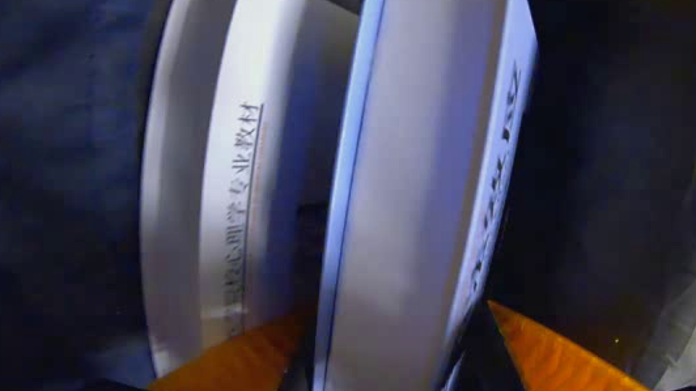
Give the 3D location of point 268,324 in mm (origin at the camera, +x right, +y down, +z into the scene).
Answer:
(-27, 48, 128)

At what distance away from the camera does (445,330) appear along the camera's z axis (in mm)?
94

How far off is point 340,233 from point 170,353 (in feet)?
0.32

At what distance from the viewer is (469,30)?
77 millimetres

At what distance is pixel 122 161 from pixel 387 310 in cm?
9.3

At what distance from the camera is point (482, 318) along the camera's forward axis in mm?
126

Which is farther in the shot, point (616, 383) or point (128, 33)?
point (128, 33)

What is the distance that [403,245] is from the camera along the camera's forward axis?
3.68 inches

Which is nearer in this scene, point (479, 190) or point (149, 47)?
point (479, 190)

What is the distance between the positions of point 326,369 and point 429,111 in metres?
0.09

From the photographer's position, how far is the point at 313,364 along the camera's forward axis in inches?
4.43

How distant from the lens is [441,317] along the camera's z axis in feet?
0.31

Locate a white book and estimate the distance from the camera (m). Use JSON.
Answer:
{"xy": [421, 215], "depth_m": 0.090}

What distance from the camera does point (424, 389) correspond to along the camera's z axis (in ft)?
0.33

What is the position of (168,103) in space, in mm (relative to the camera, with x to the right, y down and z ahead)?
(-55, -29, 113)

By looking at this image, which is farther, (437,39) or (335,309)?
(335,309)

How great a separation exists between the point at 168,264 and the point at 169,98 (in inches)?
2.30

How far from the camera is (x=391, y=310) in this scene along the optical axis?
0.10m
